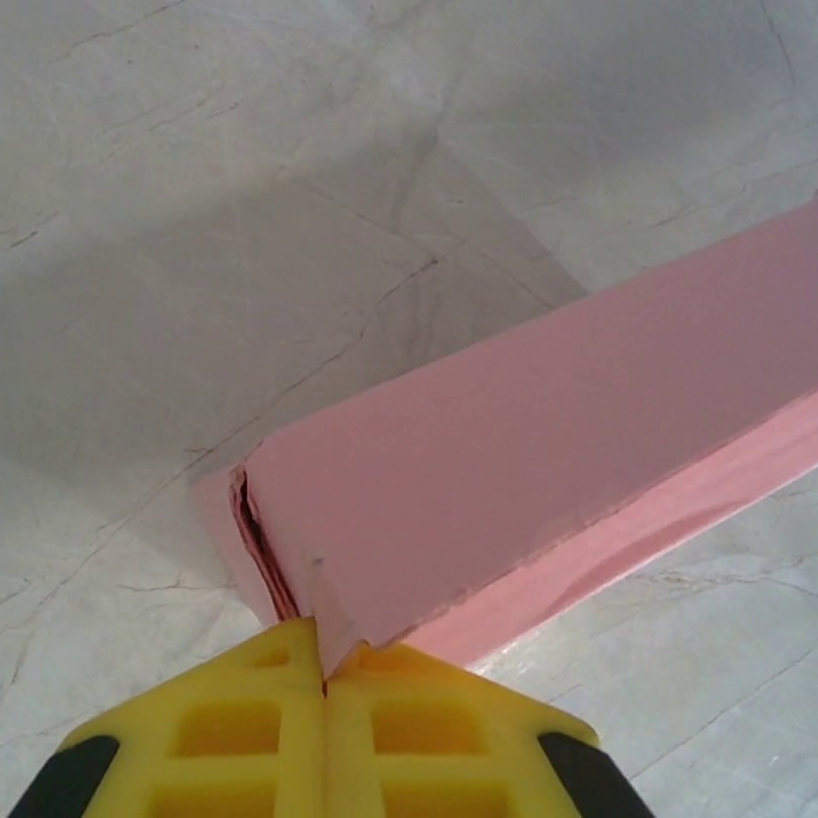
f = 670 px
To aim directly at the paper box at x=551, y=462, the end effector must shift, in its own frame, up.
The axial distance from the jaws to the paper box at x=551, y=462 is 11 millimetres.
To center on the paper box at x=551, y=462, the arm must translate right.
